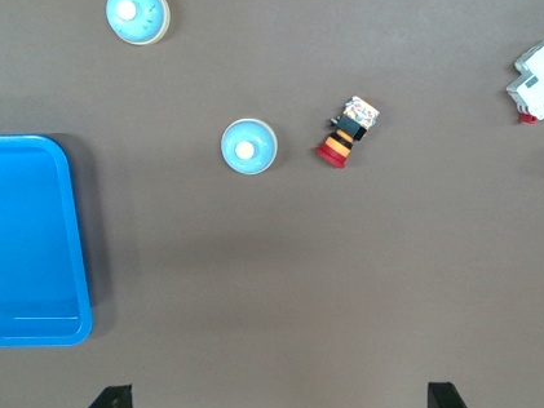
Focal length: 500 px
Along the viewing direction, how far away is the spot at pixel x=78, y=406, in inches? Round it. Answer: 28in or so.
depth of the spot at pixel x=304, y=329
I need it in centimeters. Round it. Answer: About 64cm from the camera.
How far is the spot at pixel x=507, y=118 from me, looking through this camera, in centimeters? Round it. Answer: I'd estimate 54cm.
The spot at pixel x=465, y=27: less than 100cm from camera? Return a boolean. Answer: true
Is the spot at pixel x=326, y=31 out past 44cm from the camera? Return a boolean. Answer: true
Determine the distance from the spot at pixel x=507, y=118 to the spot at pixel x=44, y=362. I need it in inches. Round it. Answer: The distance is about 26in.
